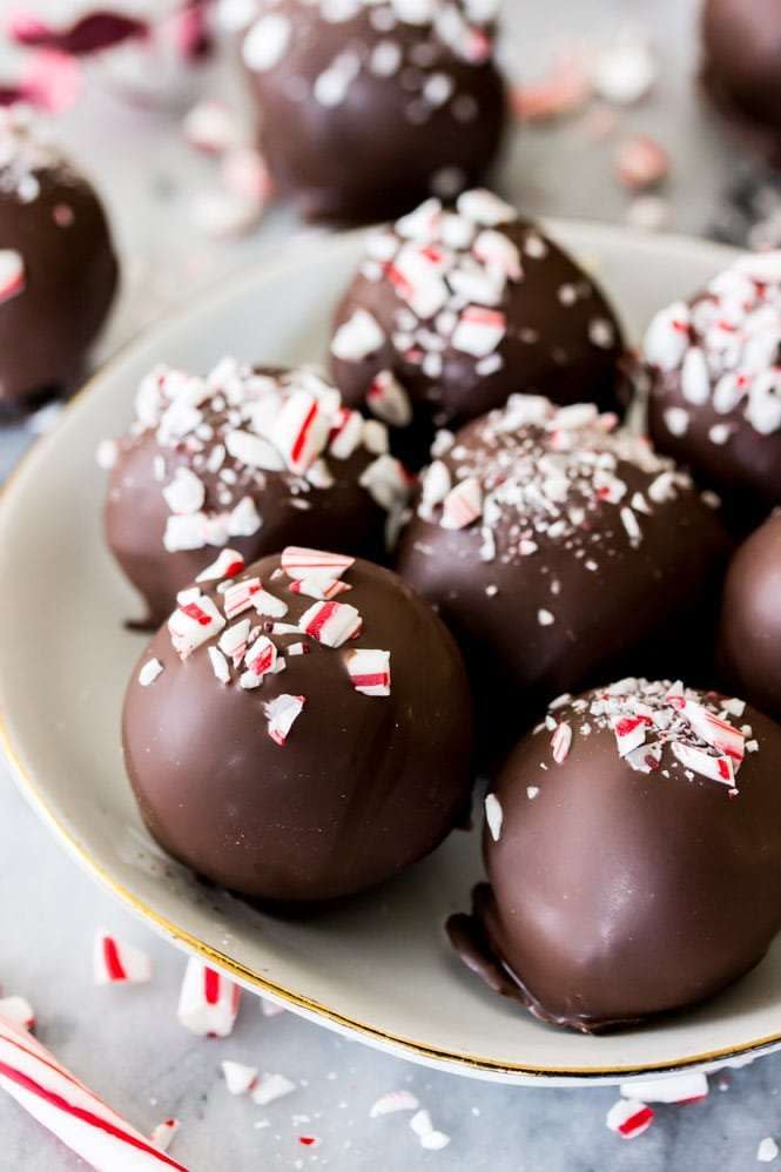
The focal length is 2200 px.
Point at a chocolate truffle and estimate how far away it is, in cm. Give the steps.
Location: (559, 557)
Endpoints: (429, 469), (711, 655)
Apparent size = √((711 - 429)² + (655 - 469)²) = 338 px
Physical size ≈ 3.4 cm
Distance from the camera = focal length × physical size / apparent size = 2200 × 3.4 / 338 = 22.1 cm
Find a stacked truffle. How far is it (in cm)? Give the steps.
Location: (242, 473)
Endpoints: (108, 497), (385, 450)
Apparent size = √((385 - 108)² + (497 - 450)²) = 281 px
Physical size ≈ 2.9 cm
Distance from the camera = focal length × physical size / apparent size = 2200 × 2.9 / 281 = 22.7 cm
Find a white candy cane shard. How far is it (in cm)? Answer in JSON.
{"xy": [207, 1001], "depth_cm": 22.1}
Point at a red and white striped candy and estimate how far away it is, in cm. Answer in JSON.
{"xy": [301, 431], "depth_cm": 22.5}
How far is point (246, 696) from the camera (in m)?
0.201
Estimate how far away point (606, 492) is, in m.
0.219
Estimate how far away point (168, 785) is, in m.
0.205
